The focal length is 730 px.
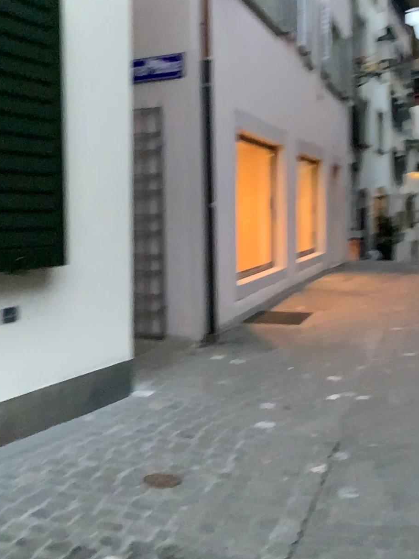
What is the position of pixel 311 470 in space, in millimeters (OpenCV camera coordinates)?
(498, 927, 3579)

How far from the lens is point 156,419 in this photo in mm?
4347

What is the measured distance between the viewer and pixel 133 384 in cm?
502

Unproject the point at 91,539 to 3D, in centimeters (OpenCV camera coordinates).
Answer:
(-45, 99, 285)

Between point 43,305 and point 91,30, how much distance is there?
1.70 m

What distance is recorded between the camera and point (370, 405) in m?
4.60

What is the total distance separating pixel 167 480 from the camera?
11.3 feet

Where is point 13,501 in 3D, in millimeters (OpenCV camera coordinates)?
(-826, 932, 3164)

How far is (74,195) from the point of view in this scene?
4.36 metres

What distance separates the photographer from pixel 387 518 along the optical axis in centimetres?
302

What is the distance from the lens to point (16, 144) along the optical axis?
148 inches

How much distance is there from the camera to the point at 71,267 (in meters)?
4.37

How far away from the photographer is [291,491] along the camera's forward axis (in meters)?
3.35
